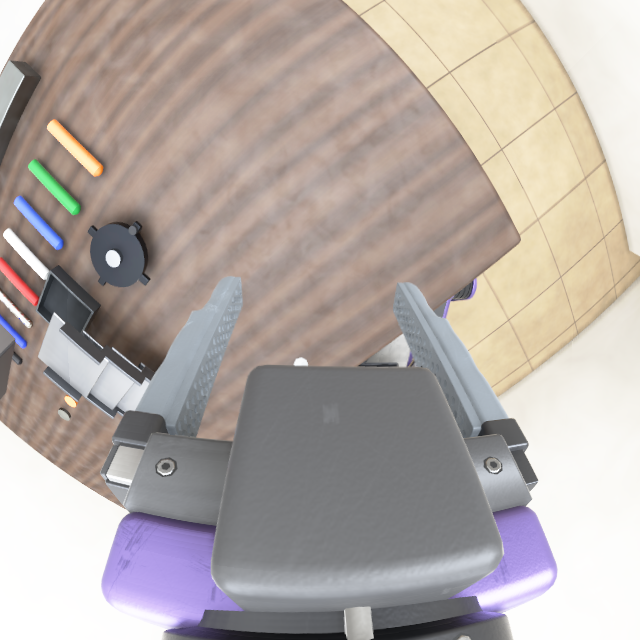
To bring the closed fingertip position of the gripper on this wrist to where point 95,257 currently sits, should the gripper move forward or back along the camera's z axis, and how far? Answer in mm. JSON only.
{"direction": "forward", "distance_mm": 191}

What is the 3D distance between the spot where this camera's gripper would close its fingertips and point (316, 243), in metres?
0.247

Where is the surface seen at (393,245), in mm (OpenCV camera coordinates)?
(96, -97, 404)

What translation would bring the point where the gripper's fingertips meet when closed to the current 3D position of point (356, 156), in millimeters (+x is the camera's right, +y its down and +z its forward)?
(44, -179, 177)

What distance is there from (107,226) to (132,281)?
0.083 metres

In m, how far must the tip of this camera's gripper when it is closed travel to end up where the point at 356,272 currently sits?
0.263

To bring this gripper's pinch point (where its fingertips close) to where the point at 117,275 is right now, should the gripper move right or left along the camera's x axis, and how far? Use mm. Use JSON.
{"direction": "left", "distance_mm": 274}

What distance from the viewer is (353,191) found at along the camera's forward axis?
0.367m

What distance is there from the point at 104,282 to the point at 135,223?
0.349 ft

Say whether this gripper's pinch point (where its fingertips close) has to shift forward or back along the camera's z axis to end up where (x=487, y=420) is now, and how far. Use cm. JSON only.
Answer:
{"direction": "back", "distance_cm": 8.7}

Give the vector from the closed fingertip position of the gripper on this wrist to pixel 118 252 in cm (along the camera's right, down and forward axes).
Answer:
(-25.9, -7.3, 18.5)

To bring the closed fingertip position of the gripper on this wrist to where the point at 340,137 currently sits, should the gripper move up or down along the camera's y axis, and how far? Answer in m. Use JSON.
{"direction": "up", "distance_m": 0.198}

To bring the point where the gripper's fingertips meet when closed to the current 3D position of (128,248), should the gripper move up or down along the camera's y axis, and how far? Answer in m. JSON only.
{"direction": "up", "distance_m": 0.078}

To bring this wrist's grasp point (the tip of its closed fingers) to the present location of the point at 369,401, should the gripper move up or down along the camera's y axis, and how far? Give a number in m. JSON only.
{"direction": "down", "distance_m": 0.026}

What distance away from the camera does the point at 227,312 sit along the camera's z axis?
5.34 inches

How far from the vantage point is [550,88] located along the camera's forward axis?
2.730ft

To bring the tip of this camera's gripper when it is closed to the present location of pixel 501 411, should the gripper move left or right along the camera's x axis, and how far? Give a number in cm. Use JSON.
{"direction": "right", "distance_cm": 5.5}

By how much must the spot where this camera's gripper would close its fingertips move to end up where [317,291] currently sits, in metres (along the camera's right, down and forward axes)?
(-0.003, -0.025, 0.267)

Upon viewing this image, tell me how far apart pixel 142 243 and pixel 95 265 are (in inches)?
3.38

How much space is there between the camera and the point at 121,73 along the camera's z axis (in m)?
0.266
